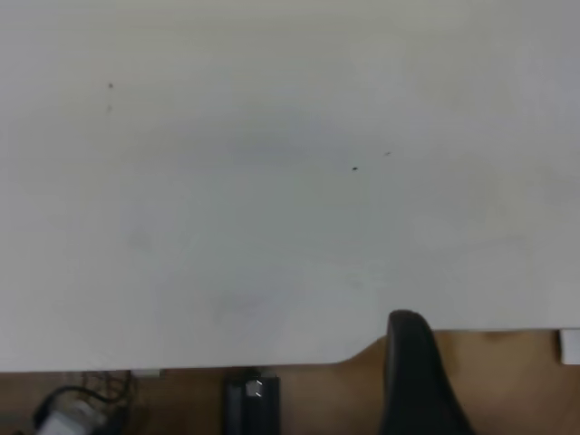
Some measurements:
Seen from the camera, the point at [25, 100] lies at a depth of 17.6 inches.
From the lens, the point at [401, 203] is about 18.1 inches away.
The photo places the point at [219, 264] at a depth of 17.0 inches.
